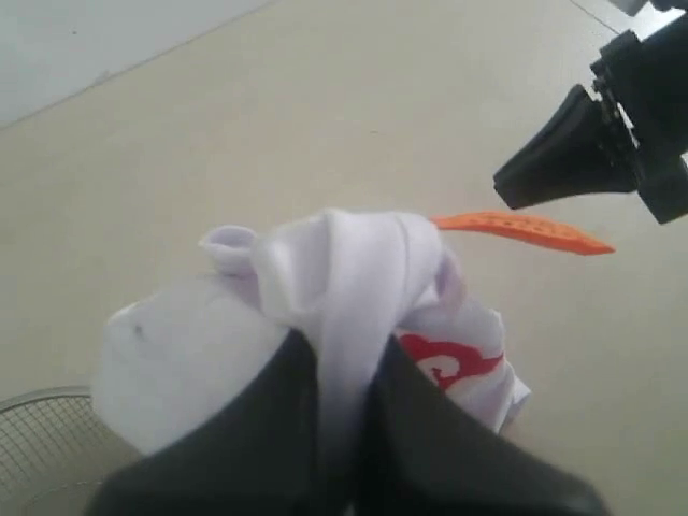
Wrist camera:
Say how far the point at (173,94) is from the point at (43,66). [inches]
Somewhere around 4.6 in.
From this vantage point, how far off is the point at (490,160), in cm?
The point at (490,160) sits about 57.3 cm away.
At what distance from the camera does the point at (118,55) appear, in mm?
Around 535 mm.
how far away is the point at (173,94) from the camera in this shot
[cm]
It's roughly 54.5 cm from the lens.
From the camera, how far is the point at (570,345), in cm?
The point at (570,345) sits about 47.6 cm away.
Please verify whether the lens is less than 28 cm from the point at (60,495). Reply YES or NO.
NO
